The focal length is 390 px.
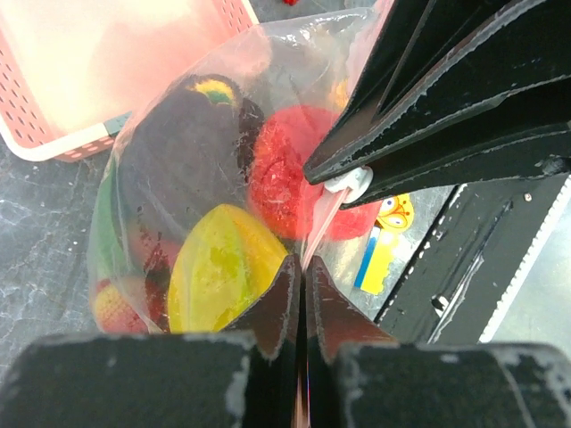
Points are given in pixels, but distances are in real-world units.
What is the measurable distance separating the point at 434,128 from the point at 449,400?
0.089m

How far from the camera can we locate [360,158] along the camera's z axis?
0.121m

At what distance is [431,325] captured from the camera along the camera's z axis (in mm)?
414

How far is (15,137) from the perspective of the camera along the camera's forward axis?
290 mm

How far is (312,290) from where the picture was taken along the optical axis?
0.106 metres

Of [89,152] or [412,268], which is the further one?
[412,268]

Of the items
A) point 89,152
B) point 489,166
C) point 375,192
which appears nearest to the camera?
point 489,166

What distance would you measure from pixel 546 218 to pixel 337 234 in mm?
397

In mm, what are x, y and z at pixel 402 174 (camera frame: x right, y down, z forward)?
(37, -13, 120)

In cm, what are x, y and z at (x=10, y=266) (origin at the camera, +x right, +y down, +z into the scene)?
(-24.8, 4.7, 36.1)

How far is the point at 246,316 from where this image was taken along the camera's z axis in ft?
0.293

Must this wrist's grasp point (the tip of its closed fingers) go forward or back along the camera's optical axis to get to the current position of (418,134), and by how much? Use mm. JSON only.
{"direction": "back", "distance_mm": 42}

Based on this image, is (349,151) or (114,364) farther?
(349,151)

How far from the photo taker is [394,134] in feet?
0.355

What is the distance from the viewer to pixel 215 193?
0.599ft

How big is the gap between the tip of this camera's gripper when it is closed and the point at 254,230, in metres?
0.031

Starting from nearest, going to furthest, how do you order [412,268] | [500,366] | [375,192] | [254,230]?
[500,366] → [375,192] → [254,230] → [412,268]

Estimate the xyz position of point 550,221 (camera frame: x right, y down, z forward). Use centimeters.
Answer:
(31.8, 0.9, 44.0)

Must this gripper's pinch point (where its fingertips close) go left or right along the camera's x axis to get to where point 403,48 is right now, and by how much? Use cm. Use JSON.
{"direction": "right", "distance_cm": 3.2}

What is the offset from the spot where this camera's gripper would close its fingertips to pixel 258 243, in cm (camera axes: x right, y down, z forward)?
(-1.9, -0.6, 1.7)

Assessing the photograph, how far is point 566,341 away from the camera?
438mm

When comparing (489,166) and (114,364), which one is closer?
(114,364)

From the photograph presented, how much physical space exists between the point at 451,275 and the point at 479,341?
0.268 feet

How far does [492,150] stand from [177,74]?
1.148ft

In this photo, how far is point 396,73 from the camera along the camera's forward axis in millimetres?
112

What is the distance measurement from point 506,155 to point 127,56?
37.6 centimetres

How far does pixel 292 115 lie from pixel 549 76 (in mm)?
112
